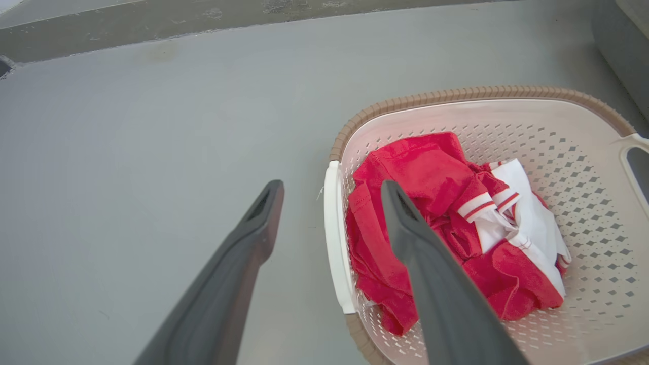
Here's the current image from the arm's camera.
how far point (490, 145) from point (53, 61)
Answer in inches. Roughly 30.9 inches.
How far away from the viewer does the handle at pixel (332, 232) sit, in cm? I'd estimate 17.8 centimeters.
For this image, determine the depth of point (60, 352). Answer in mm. Close to 281 millimeters.
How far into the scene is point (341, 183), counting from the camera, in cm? Maybe 21.3 centimeters.
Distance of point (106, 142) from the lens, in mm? 390 millimeters.
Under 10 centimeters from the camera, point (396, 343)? No
